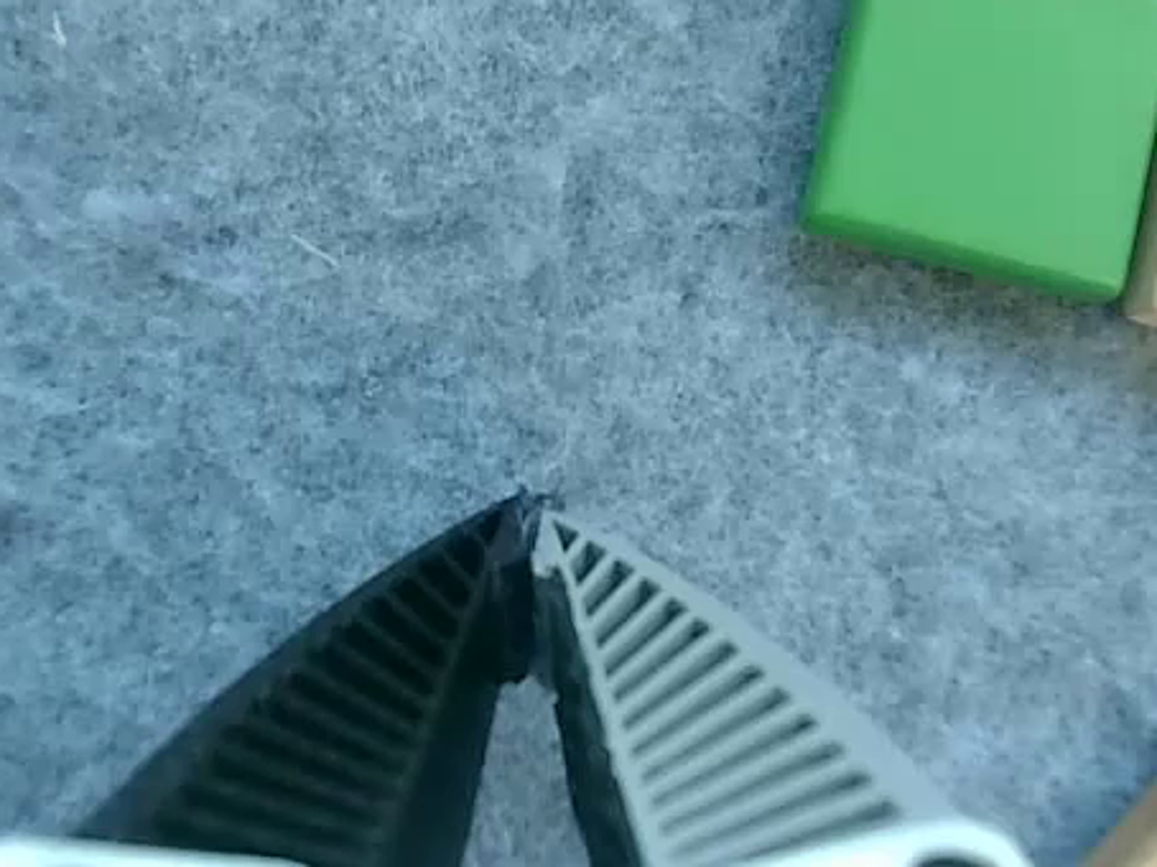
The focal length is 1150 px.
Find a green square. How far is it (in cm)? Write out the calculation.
Pixel: (992, 105)
Opposite edges: (829, 74), (1152, 150)
Apparent size = √((1152 − 829)² + (150 − 74)²) = 332 px
True size ≈ 3.6 cm
Depth = focal length × true size ÷ apparent size = 1150 × 3.6 ÷ 332 = 12.5 cm
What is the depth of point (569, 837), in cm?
12.7
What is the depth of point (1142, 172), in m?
0.125
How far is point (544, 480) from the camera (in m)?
0.133
